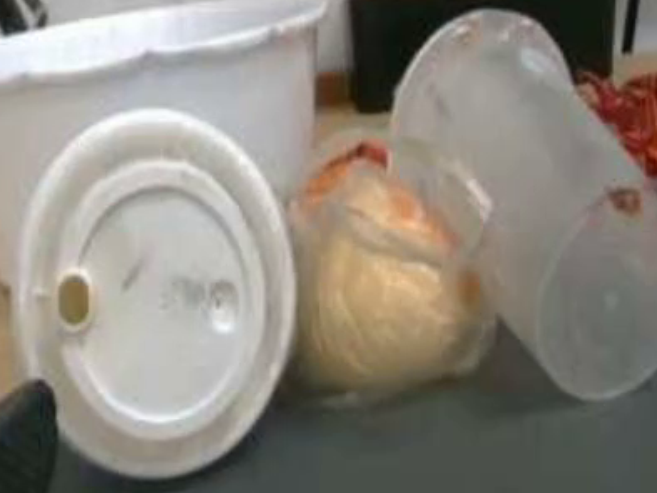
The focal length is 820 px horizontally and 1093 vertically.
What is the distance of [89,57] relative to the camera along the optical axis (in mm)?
540

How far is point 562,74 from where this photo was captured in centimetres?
34.0

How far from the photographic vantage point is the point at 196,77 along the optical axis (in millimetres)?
371

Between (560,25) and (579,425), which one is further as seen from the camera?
(560,25)

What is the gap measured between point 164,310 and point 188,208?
0.080 feet

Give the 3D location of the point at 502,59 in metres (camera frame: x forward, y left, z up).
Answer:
(0.338, -0.071, 0.056)

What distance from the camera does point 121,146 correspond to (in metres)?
0.250

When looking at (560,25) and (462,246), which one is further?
(560,25)

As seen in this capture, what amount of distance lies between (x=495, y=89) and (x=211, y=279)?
13.5cm

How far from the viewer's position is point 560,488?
0.237 metres

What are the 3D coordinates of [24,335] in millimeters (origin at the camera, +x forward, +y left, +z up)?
(242, 91, -20)

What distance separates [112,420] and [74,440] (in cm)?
1.4

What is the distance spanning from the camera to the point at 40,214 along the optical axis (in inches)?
9.56

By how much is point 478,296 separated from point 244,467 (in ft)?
0.310

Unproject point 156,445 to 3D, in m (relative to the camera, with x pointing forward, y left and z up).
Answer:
(0.253, 0.054, -0.047)

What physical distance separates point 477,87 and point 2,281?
0.264 m

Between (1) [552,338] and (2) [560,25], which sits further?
(2) [560,25]

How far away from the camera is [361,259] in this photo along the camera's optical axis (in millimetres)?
287

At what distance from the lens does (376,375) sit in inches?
11.21

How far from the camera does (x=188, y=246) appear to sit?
0.250 meters

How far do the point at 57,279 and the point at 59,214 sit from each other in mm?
15
